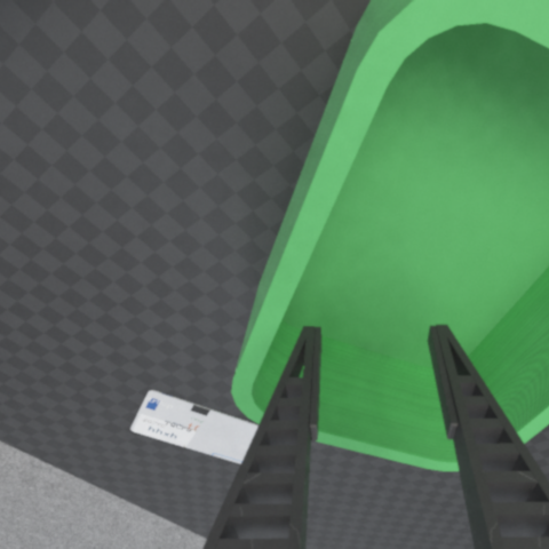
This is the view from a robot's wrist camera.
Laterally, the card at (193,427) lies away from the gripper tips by 11.3 cm left.
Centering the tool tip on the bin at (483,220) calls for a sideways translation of 5.1 cm right.
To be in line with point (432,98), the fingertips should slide 2.3 cm right.
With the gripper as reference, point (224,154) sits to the left.
